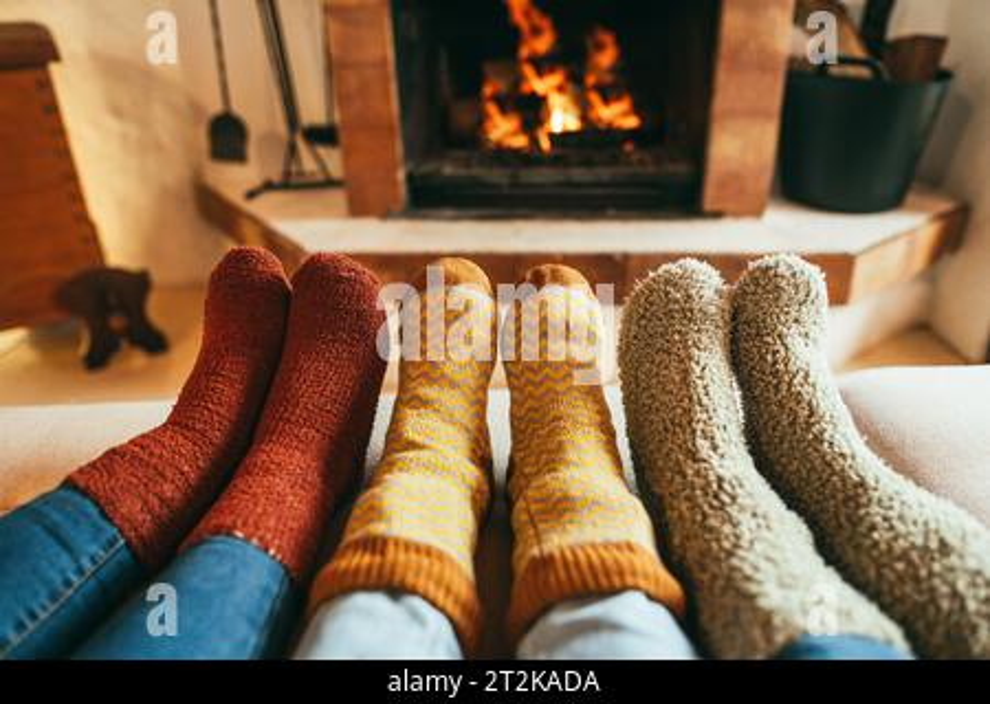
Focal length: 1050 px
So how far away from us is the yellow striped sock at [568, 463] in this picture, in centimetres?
The picture puts the yellow striped sock at [568, 463] at a depth of 74.2 centimetres.
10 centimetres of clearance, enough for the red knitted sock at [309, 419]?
Yes
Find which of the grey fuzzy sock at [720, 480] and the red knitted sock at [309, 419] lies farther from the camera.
Between the grey fuzzy sock at [720, 480] and the red knitted sock at [309, 419], the object deeper in the scene is the red knitted sock.
